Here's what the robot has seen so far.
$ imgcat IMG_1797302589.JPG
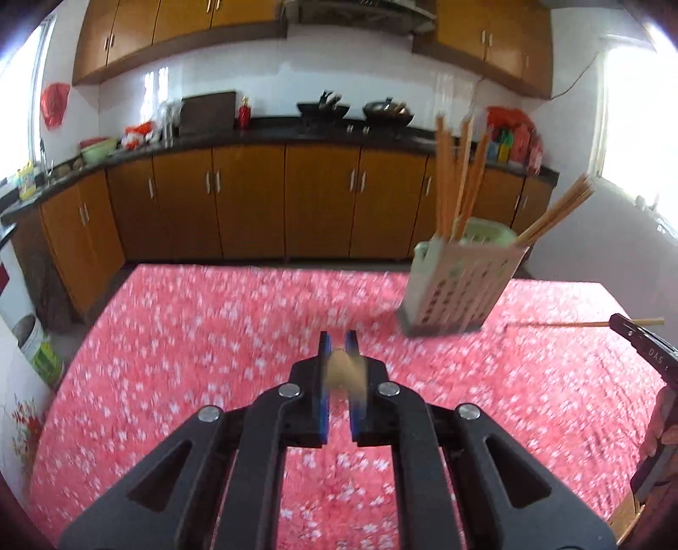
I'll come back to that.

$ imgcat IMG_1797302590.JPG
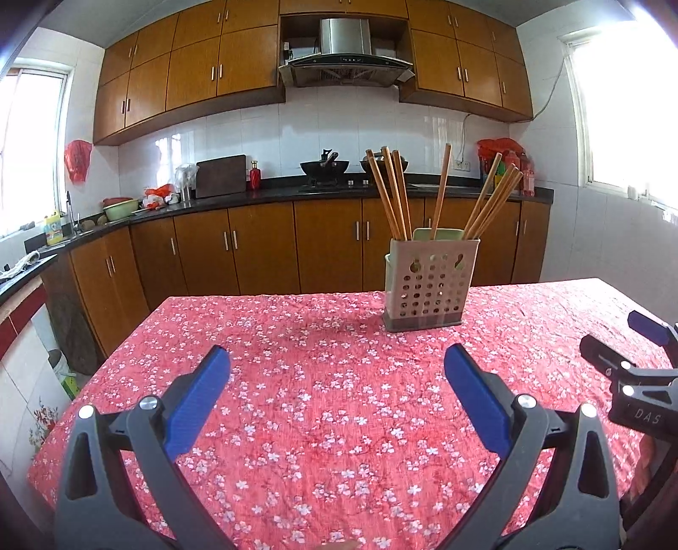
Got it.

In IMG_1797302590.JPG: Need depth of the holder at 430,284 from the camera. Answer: It's roughly 1.2 feet from the lens.
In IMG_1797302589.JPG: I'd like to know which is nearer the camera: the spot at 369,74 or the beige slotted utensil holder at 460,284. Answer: It looks like the beige slotted utensil holder at 460,284 is nearer.
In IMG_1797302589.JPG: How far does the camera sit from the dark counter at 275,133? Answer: The dark counter at 275,133 sits about 4.0 feet away.
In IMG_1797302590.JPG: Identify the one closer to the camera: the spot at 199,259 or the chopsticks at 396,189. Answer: The chopsticks at 396,189 is nearer the lens.
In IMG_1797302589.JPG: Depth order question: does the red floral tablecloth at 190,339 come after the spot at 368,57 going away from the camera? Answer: nope
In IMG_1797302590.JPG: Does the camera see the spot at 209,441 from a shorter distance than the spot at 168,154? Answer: yep
